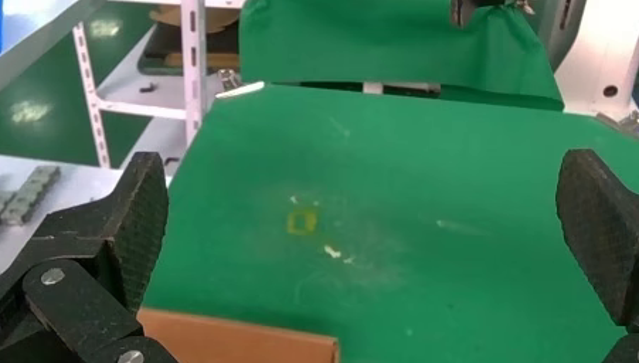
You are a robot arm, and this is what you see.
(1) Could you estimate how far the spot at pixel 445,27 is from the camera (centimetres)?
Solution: 133.1 centimetres
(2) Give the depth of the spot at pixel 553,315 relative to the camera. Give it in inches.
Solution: 23.3 inches
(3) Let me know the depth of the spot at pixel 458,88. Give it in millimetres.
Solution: 1422 millimetres
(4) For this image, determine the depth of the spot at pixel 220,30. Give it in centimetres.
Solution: 198.1 centimetres
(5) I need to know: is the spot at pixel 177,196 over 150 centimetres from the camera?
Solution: no
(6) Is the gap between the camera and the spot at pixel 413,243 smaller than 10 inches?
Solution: no
